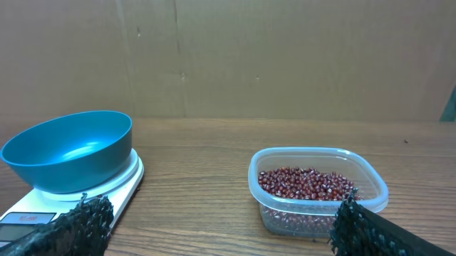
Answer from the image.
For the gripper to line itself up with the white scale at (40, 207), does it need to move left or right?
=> Left
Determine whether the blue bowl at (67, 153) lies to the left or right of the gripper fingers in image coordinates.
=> Left
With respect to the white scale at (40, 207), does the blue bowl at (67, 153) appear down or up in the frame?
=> Up
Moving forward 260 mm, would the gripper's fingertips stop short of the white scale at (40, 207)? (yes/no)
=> No
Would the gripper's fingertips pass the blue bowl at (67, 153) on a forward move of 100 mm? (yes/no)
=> No
